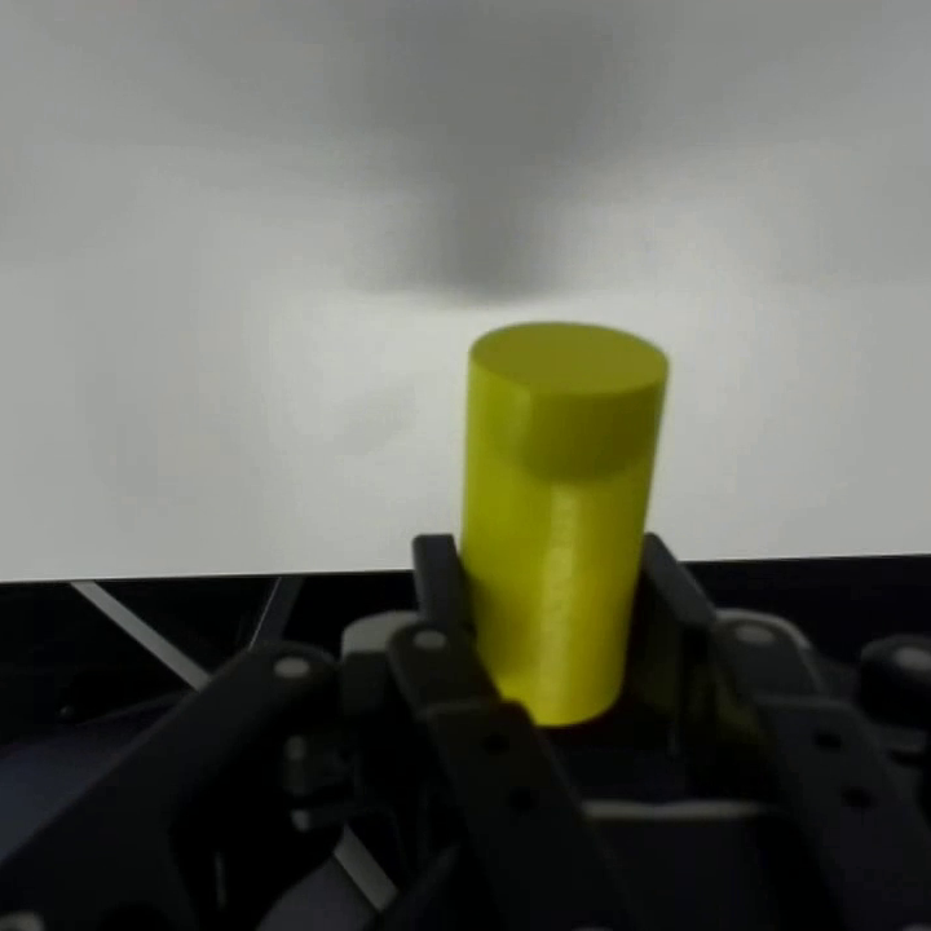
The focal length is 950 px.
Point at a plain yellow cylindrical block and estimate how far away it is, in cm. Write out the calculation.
Position in the image: (568, 379)
Edges: (463, 519), (642, 529)
Span in the image = sqrt((642 - 463)^2 + (529 - 519)^2) = 179 px
Actual span ≈ 2.6 cm
Depth = focal length * actual span / span in the image = 950 * 2.6 / 179 = 13.8 cm
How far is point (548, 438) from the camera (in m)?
0.12
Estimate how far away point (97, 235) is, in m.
0.21
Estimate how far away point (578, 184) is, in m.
0.20
